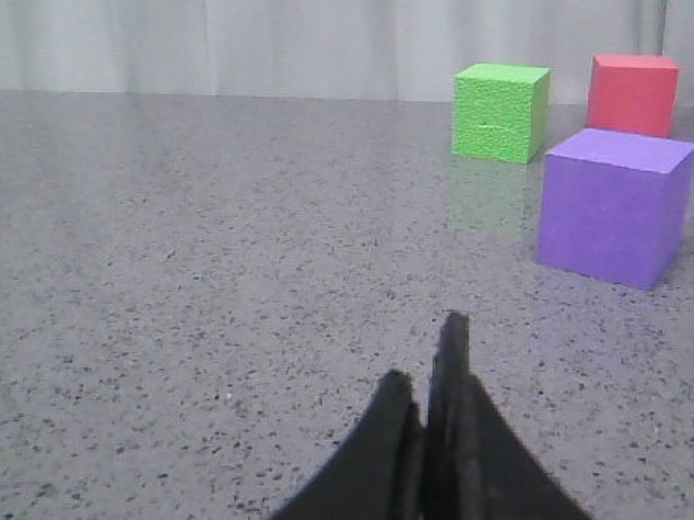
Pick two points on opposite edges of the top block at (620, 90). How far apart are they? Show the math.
Physical size ≈ 6.8 cm
Endpoints: (589, 87), (675, 98)
Size in the image = √((675 - 589)² + (98 - 87)²) = 87 px
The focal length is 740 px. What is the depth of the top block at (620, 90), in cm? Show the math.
Distance from the camera = focal length · physical size / size in the image = 740 · 6.8 / 87 = 57.8 cm
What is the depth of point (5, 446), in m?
0.245
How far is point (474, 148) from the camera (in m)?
0.565
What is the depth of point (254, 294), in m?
0.350
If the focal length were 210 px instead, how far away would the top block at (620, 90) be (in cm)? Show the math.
Distance from the camera = focal length · physical size / size in the image = 210 · 6.8 / 87 = 16.4 cm
